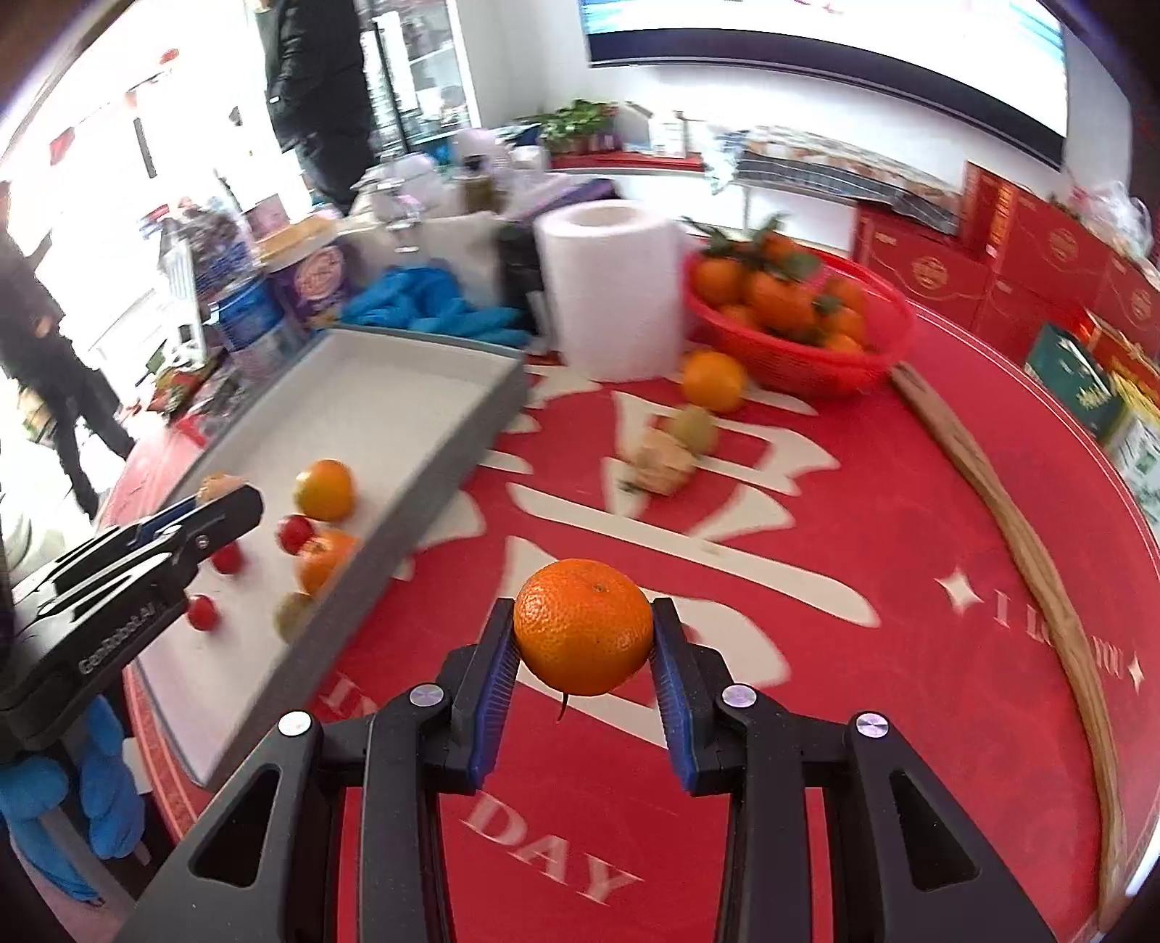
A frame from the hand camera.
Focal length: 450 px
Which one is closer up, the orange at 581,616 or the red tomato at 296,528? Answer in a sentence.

Comparing the orange at 581,616 with the red tomato at 296,528, the nearer to the camera is the orange.

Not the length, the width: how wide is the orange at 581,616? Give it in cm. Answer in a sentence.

The real width of the orange at 581,616 is roughly 3.3 cm.

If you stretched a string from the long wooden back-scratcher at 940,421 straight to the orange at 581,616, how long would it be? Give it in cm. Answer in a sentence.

The real-world distance between the long wooden back-scratcher at 940,421 and the orange at 581,616 is approximately 26.7 cm.

